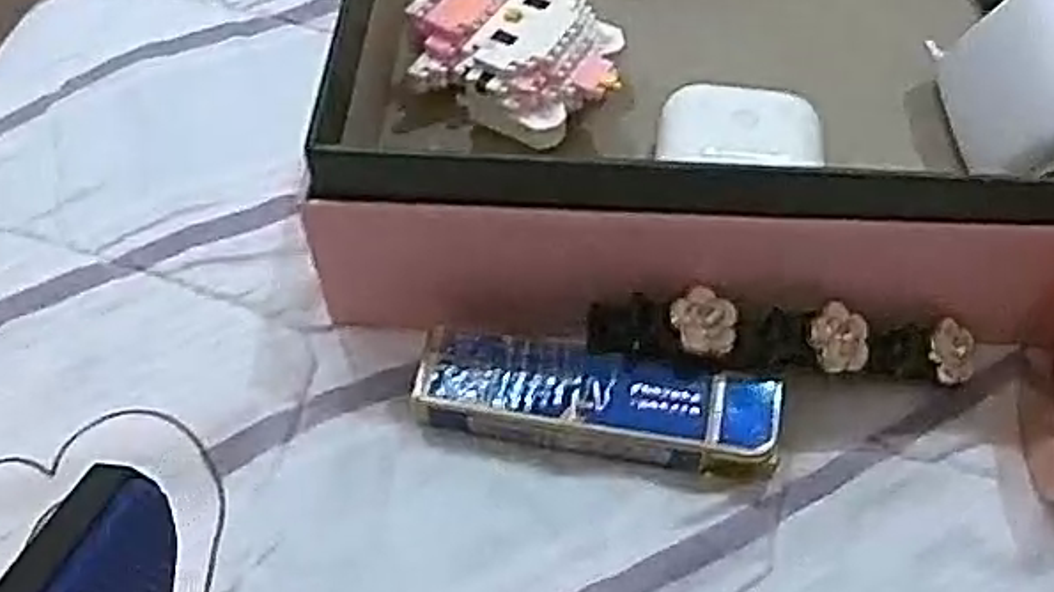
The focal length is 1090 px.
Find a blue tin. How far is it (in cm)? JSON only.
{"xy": [601, 403], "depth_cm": 22.9}
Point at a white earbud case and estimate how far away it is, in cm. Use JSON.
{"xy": [737, 128], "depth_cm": 26.9}
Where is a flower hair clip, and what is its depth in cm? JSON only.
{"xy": [778, 335], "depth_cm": 23.5}
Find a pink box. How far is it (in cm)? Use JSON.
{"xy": [822, 261], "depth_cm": 23.1}
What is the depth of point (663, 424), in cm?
22.6
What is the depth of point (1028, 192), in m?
0.219
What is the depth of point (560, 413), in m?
0.227
